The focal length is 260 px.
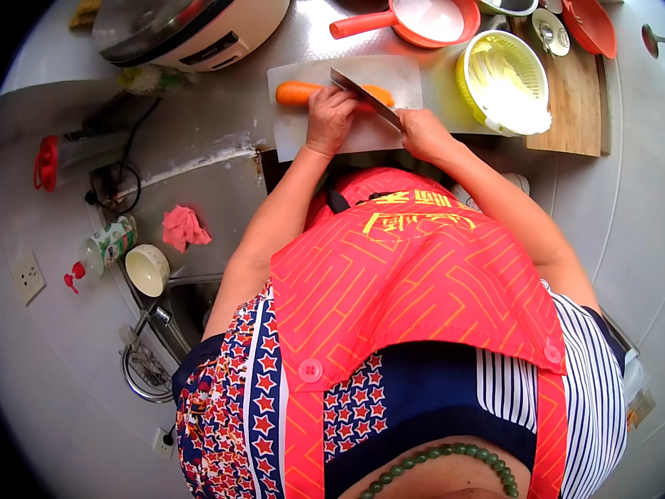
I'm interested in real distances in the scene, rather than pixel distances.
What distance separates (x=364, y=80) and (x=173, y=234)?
0.553 m

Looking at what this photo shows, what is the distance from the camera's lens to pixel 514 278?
15.3 cm

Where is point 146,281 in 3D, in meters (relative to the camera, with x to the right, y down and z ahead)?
(-0.522, 0.087, 0.570)

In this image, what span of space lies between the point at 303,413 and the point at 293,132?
46.0cm

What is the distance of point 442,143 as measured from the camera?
1.031 feet

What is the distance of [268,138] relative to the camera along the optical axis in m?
0.469

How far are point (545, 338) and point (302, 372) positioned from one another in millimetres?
172

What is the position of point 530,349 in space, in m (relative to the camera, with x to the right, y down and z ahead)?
(0.113, 0.060, 0.107)

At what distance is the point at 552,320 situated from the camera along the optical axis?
0.139m

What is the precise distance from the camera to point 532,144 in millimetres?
425

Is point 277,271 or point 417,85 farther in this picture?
point 417,85

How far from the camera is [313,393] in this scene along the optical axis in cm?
14.0

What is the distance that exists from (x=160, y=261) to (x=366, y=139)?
0.567 metres

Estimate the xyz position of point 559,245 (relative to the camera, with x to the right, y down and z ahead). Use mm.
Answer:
(284, -5, 228)

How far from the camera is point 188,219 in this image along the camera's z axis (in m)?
0.512

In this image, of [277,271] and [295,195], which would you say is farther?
[295,195]

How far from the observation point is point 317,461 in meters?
0.113

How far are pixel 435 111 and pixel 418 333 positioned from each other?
0.490 m

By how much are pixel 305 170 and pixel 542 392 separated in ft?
1.310

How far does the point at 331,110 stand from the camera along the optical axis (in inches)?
13.95
